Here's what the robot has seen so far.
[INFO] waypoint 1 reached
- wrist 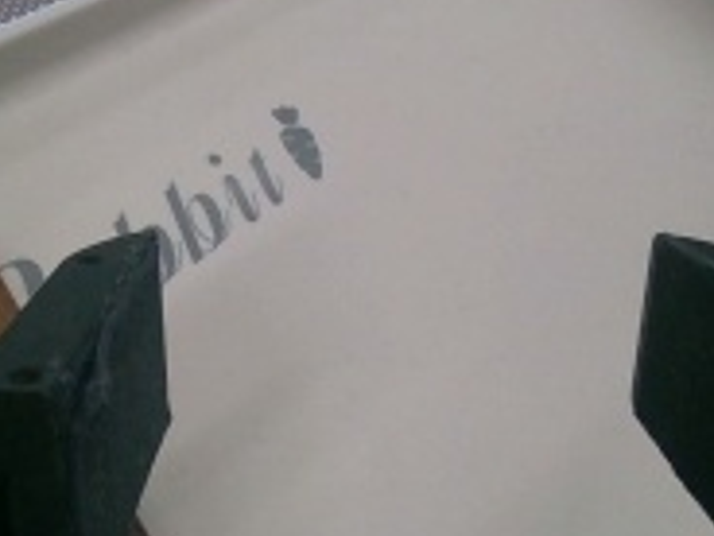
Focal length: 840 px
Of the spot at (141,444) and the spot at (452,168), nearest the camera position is the spot at (141,444).
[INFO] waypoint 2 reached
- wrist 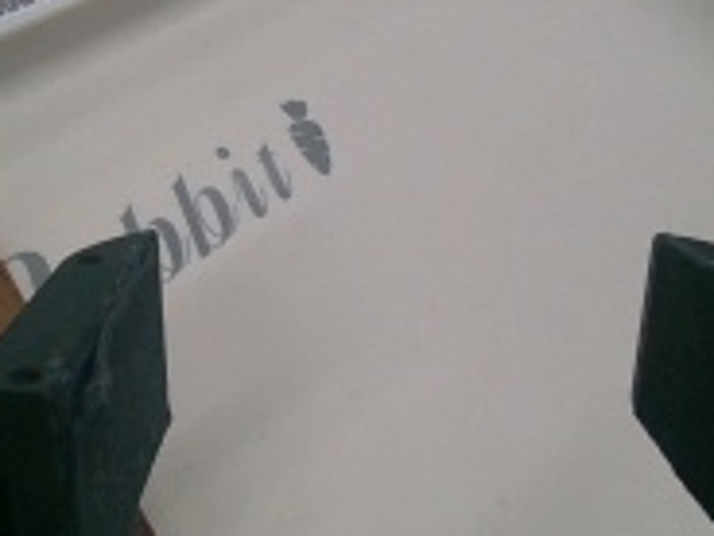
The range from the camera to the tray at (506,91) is 22.2 centimetres.
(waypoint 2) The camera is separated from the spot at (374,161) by 19.2 centimetres.
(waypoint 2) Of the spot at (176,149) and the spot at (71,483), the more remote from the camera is the spot at (176,149).
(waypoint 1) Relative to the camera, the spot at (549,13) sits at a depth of 25.1 centimetres.
